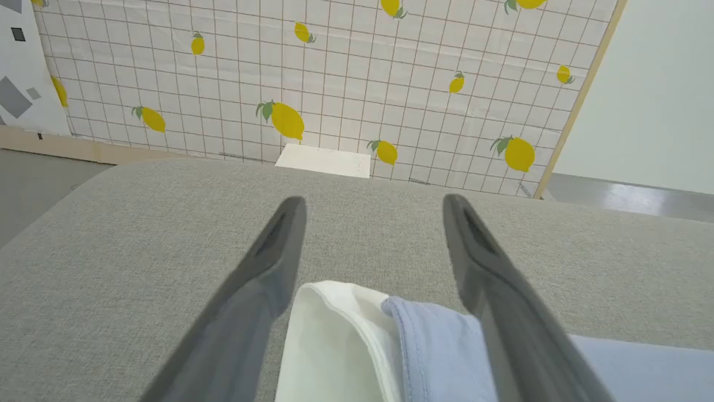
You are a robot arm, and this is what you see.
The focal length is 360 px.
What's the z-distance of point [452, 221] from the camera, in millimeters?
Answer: 97 mm
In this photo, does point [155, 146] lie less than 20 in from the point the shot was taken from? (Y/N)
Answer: N
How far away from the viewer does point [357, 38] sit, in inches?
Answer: 30 in
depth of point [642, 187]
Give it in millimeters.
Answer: 1136 mm
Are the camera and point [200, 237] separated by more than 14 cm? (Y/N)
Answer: Y
